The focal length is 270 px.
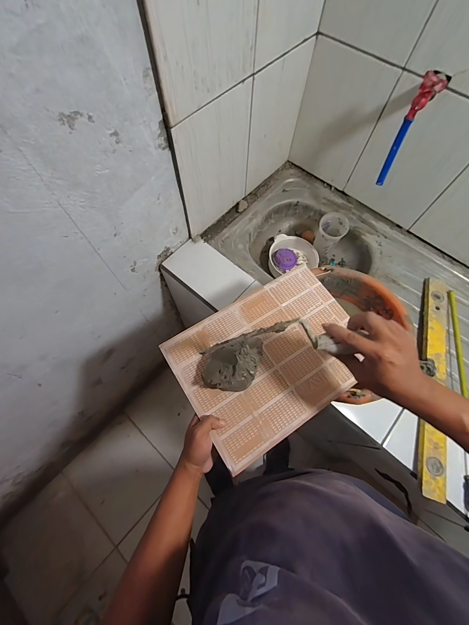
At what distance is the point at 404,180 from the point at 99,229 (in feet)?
2.797

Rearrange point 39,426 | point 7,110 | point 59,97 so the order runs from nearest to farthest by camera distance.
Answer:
point 7,110 → point 59,97 → point 39,426

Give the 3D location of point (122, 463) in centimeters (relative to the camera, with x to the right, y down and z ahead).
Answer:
(-51.8, 70.1, 125.4)

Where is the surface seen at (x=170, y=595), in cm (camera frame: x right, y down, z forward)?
(-8.1, 35.9, 34.2)

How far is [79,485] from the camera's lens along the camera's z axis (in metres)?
1.214

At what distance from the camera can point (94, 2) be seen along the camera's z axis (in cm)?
35.0

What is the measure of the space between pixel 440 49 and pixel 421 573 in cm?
88.9

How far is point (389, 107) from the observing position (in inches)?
27.74

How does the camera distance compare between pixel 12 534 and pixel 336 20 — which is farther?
pixel 12 534

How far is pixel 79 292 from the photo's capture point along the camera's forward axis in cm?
65.5

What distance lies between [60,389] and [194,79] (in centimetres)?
91.5

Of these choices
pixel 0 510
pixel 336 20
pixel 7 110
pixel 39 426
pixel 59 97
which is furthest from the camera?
pixel 0 510

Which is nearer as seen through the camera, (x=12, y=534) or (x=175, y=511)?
(x=175, y=511)

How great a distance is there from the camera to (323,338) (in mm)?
357

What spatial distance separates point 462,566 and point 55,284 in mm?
735

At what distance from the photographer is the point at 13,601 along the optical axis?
1057 mm

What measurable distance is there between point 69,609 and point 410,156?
6.423ft

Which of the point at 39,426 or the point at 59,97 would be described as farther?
the point at 39,426

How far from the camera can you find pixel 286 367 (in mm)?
490

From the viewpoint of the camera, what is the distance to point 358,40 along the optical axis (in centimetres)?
65.4

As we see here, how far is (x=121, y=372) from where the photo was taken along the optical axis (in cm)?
113.4

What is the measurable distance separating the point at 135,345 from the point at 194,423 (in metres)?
0.715

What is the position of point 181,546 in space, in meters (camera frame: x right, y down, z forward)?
(-0.073, 0.324, 0.374)
